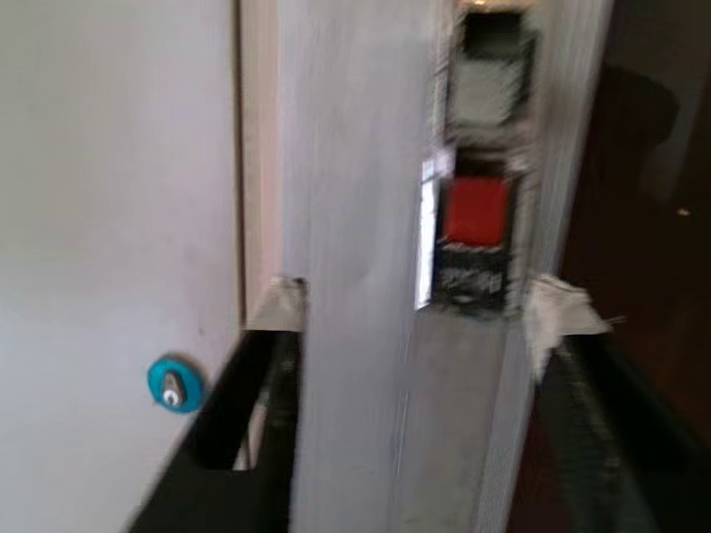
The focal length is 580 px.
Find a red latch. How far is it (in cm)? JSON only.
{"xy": [477, 209], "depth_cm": 14.0}
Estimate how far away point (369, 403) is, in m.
0.17
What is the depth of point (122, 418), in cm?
47.6
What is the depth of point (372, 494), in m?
0.19
